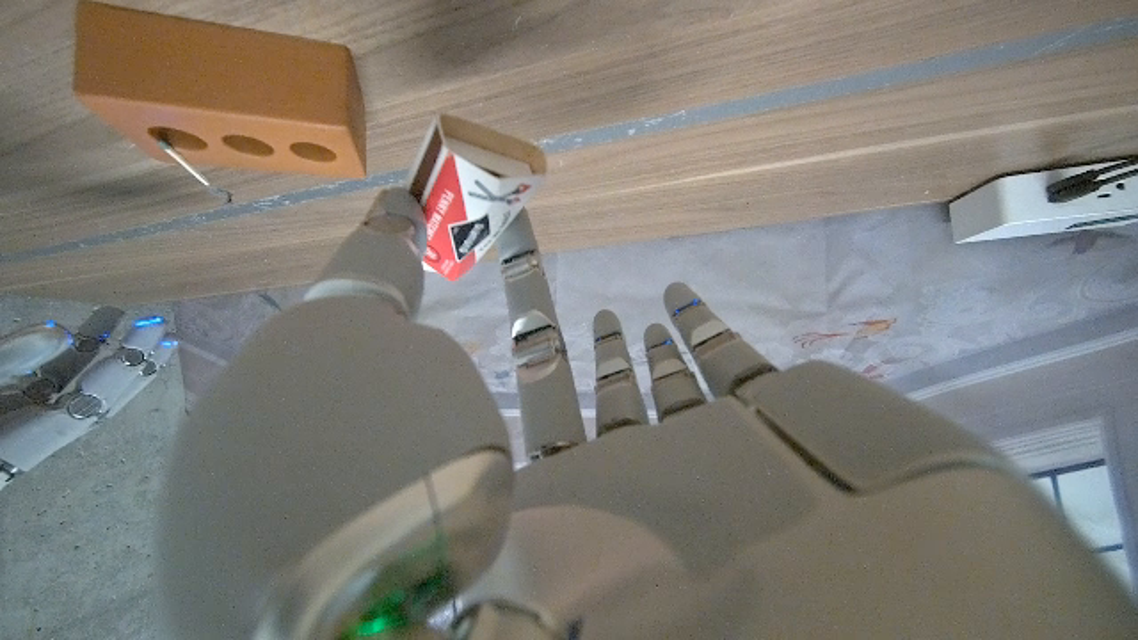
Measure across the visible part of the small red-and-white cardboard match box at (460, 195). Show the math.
Physical span ≈ 3.3 cm
Endpoints: (414, 173), (511, 221)
Apparent span = sqrt((511 - 414)^2 + (221 - 173)^2) = 108 px
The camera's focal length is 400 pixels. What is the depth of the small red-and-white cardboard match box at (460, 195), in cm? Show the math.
Depth = focal length * physical span / apparent span = 400 * 3.3 / 108 = 12.2 cm
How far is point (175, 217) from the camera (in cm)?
37.4
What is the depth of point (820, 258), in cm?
49.4
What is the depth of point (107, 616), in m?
0.716
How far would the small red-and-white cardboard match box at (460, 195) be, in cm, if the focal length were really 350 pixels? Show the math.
Depth = focal length * physical span / apparent span = 350 * 3.3 / 108 = 10.7 cm
